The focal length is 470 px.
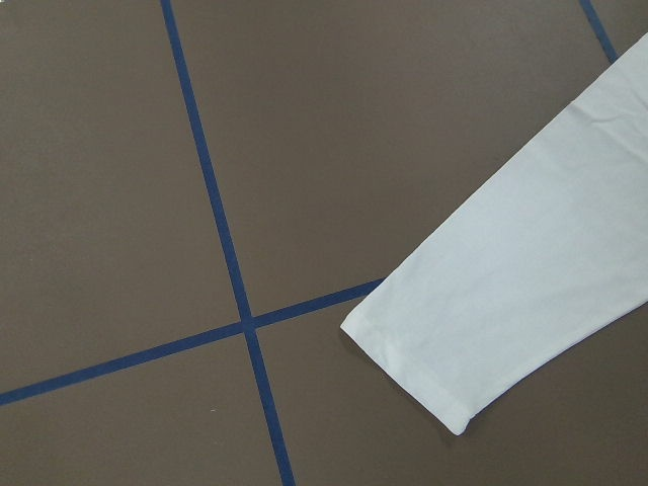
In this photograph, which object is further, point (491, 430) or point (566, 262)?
point (566, 262)

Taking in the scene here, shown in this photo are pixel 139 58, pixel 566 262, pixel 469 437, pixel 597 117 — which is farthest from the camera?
pixel 139 58

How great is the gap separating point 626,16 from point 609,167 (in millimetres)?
162

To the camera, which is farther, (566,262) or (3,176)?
(3,176)

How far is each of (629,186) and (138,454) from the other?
482 millimetres

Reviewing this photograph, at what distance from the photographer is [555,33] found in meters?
0.456

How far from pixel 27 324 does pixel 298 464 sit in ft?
0.867

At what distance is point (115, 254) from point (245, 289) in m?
0.123

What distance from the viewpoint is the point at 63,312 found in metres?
0.414

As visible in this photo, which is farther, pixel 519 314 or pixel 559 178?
pixel 559 178

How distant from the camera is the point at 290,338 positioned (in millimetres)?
402

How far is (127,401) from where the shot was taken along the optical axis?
396 mm

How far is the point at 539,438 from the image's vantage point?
37.7 cm

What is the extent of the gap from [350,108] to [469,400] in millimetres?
279

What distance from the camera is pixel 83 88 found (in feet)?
1.512

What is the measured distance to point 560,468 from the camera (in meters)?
0.372

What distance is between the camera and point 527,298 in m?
0.400

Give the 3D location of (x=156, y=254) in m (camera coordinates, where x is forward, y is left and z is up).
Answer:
(0.422, 0.151, -0.008)

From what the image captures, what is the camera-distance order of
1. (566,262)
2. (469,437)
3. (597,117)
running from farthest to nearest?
1. (597,117)
2. (566,262)
3. (469,437)

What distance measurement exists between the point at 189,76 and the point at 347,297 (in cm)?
26.4

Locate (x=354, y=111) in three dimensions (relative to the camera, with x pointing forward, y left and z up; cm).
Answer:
(44.5, -2.9, 12.7)

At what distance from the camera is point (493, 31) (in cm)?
45.9

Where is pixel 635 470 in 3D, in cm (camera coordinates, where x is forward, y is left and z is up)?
(36.9, -24.6, -17.8)
